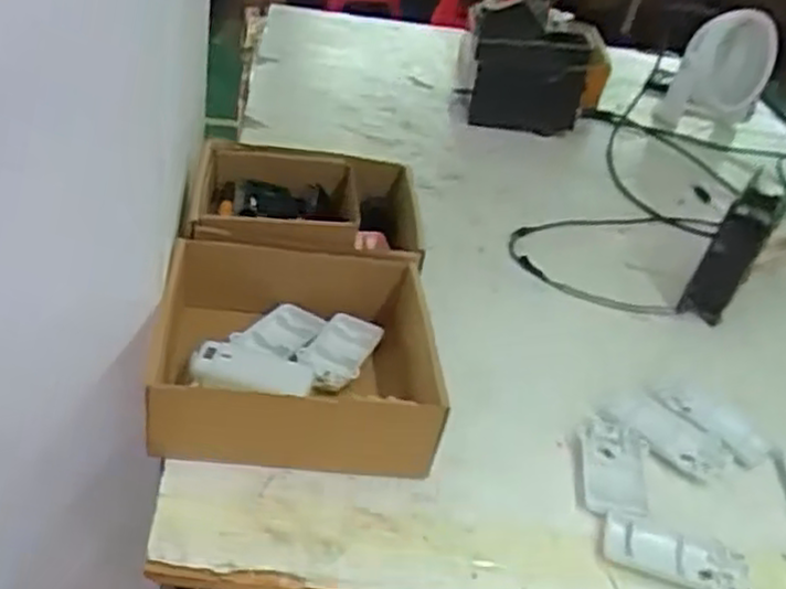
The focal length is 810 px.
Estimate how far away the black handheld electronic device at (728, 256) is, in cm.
77.1
